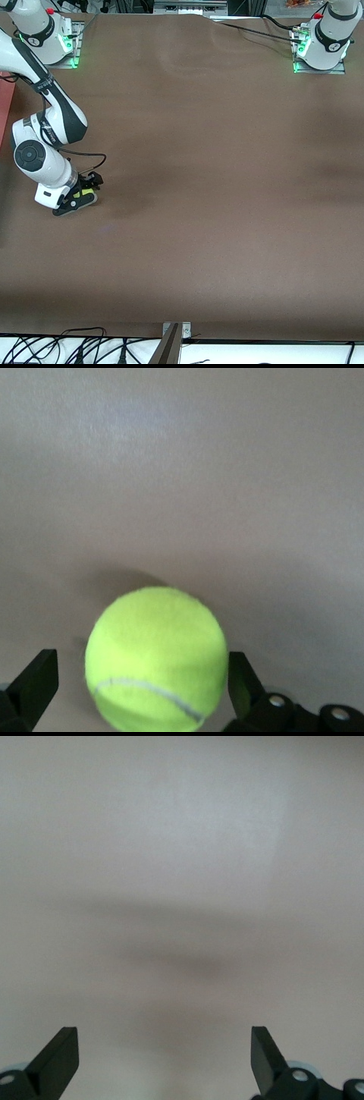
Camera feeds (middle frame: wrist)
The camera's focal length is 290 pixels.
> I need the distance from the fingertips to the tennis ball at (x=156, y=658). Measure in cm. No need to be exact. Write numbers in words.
Five centimetres
